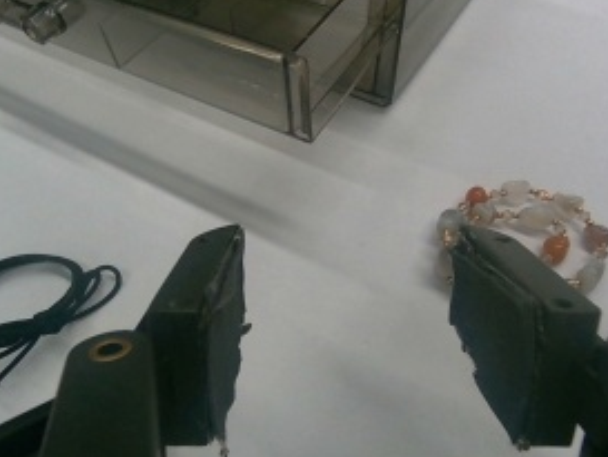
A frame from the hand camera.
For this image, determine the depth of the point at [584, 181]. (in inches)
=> 7.1in or so.
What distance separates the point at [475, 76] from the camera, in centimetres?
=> About 21.9cm from the camera.
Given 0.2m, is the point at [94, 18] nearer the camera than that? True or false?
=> True
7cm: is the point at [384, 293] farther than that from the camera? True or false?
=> True
